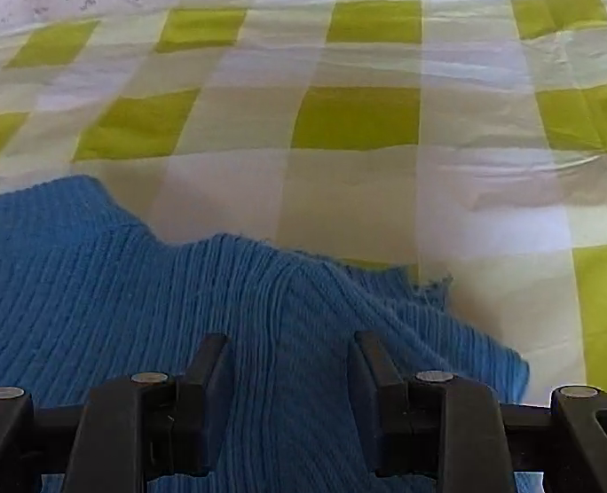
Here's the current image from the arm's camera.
(1) The surface at [274, 96] closer than the surface at [600, 292]? Format: JSON
Solution: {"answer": false}
(2) How far does the camera sit from the surface at [197, 19]? Answer in centimetres. Format: JSON
Solution: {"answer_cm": 40.8}
(3) Under 20 cm from the camera, the surface at [287, 49]? Format: JSON
Solution: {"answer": false}
(4) Does the surface at [240, 271] fall at a range of less than 10 cm from the camera? Format: JSON
Solution: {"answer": false}
